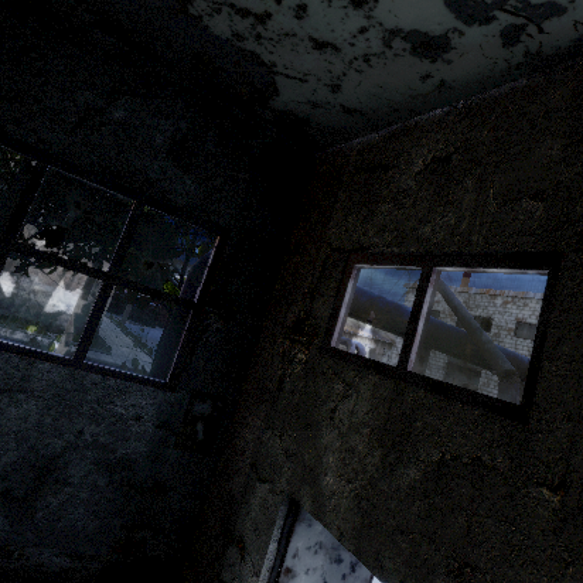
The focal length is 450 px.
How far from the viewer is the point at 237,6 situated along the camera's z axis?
4.40 metres

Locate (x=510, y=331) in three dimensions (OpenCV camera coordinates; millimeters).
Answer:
(13941, 2362, 30186)

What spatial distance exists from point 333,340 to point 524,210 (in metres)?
2.63

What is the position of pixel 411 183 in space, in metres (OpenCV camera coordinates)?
(1.39, -1.29, 5.24)

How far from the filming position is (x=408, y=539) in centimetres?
396

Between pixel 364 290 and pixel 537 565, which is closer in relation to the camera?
pixel 537 565

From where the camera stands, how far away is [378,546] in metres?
4.18

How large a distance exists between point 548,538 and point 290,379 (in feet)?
11.1

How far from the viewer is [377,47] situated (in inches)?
175

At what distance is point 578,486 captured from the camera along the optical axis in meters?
3.06

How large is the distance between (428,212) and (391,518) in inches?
115

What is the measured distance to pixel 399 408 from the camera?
4.42 m

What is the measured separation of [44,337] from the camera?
920 inches

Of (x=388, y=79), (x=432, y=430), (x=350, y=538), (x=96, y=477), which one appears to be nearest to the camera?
(x=432, y=430)

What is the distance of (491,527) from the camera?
3.44 meters

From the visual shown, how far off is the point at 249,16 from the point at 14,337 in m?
21.3

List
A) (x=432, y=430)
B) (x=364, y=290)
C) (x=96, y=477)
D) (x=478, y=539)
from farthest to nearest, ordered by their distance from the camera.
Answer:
(x=364, y=290)
(x=96, y=477)
(x=432, y=430)
(x=478, y=539)

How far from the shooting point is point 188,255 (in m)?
12.7

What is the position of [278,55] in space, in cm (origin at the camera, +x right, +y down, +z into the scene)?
(-16, -280, 506)

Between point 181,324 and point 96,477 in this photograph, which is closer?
point 96,477

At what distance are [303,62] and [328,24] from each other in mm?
789

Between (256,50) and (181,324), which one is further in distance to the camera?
(181,324)

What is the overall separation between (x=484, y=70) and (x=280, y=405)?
4.53 meters
